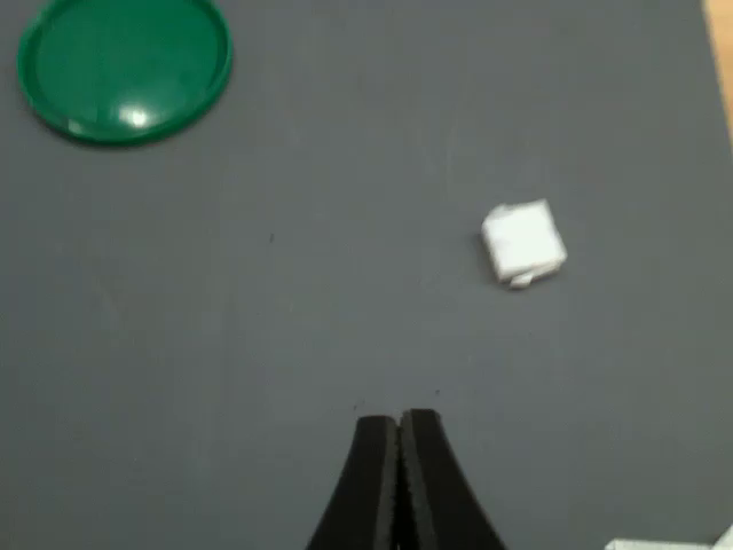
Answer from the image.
Q: Give me the depth of the lid. (in millimeters) Use a full sentence.
A: Looking through the camera, the lid is about 293 mm away.
Q: camera to point <265, 202> distance pls
(in millimeters) Tell me briefly.
A: The camera is separated from point <265, 202> by 273 mm.
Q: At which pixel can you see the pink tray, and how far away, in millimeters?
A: The camera can't see the pink tray from here.
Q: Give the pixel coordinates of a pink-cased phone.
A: I don't see any pink-cased phone in this image.
Q: Estimate depth: point <22, 446>. (in millimeters) Tell me briefly.
A: Point <22, 446> appears at a camera distance of 239 mm.
